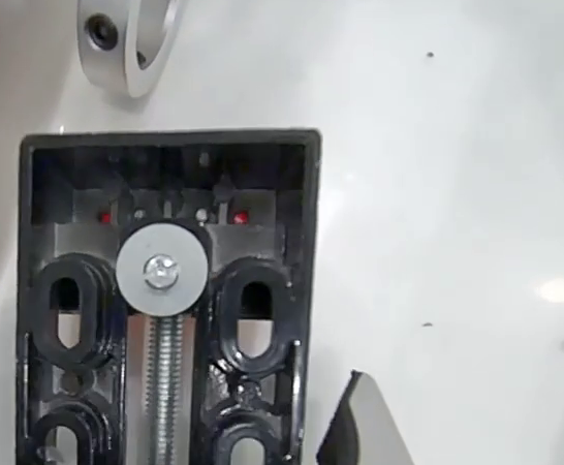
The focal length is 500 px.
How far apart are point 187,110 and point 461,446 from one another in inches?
4.95

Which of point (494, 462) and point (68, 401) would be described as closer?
point (68, 401)

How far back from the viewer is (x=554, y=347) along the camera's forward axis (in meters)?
0.161

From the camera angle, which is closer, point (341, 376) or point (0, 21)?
point (0, 21)

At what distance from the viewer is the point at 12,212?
0.146 meters

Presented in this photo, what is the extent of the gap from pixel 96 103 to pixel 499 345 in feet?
0.449

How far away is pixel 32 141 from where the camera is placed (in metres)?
0.100

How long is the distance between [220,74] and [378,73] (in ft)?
0.149

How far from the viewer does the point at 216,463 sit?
0.093 meters

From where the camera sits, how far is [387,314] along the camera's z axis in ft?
0.508

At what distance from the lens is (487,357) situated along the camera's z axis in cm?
15.7

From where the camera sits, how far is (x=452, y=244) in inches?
6.41

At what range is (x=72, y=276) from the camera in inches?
3.78

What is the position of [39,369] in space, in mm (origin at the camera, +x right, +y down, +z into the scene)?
(-49, 27, 94)

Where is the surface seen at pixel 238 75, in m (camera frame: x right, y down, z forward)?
(-0.014, -0.046, 0.165)

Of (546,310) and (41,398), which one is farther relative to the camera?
(546,310)

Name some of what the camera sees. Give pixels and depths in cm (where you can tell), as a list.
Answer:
- black rectangular housing (162,389): 9.4 cm
- silver ring (136,20)

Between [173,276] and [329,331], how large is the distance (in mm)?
68
